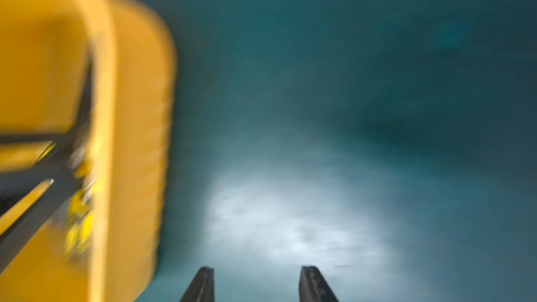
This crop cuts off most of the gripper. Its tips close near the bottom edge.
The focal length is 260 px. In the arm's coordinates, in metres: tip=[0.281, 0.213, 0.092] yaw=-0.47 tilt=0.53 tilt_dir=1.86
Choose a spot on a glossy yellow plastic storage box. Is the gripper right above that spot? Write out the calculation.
Glossy yellow plastic storage box: at (28, 16)
Where the gripper would land: (293, 212)
Offset right in the image ≈ -0.203 m
Offset up in the image ≈ 0.131 m
Image right, in the arm's axes = (cos(yaw), sin(yaw)) = (cos(-0.47), sin(-0.47)) = (0.892, -0.453)
Image up, in the arm's axes = (-sin(yaw), cos(yaw)) = (0.453, 0.892)
Move = offset right × image right + offset up × image up = -0.203 × (0.892, -0.453) + 0.131 × (0.453, 0.892) = (-0.122, 0.209) m
New position = tip + move = (0.281, 0.213) + (-0.122, 0.209) = (0.159, 0.422) m
Length of the move = √((-0.122)² + 0.209²) = 0.242 m
Lined up (within 0.02 m)? 0.242 ≥ 0.02, so no
